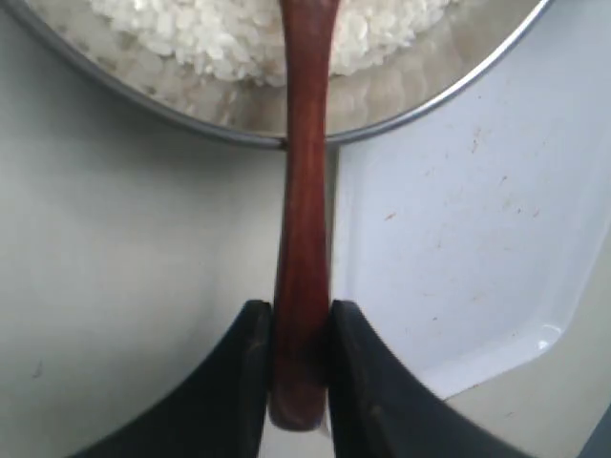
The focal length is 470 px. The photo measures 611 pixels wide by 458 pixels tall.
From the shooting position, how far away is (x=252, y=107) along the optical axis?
0.365 feet

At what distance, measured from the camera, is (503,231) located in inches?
10.28

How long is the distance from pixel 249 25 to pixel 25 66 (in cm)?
6.7

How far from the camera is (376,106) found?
113 mm

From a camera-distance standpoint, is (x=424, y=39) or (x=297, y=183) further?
(x=424, y=39)

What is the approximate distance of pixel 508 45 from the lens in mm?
112

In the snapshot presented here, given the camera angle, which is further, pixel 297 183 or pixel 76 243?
pixel 76 243

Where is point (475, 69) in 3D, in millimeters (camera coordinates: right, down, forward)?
(41, -33, 112)

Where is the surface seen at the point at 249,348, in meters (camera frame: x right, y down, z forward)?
(-0.010, 0.027, 0.090)

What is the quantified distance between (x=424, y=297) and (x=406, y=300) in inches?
0.49

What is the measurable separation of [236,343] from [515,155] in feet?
0.631

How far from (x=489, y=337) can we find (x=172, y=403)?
28.3 centimetres

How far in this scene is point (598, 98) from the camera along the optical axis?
9.50 inches

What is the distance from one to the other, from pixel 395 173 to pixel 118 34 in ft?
0.444

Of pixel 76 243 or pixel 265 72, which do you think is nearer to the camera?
pixel 265 72

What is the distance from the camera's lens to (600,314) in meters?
0.376

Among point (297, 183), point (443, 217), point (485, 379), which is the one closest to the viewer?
point (297, 183)

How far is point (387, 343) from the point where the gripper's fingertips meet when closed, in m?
0.161

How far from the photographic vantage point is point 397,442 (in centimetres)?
6.2

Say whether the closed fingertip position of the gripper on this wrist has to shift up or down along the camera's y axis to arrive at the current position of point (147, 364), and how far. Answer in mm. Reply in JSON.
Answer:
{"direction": "down", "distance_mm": 34}

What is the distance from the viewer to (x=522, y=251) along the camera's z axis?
0.279 metres

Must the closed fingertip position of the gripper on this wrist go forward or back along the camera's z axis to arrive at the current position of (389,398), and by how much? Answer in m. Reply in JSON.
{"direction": "back", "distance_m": 0.045}

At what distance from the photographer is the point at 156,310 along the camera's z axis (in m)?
0.189

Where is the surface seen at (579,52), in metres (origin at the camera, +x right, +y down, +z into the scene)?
(0.127, -0.073, 0.219)

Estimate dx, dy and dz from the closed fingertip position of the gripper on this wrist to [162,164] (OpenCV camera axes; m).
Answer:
(-0.048, -0.047, 0.040)

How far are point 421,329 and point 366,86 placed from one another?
193mm

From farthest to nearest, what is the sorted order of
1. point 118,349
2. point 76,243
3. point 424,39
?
point 118,349, point 76,243, point 424,39
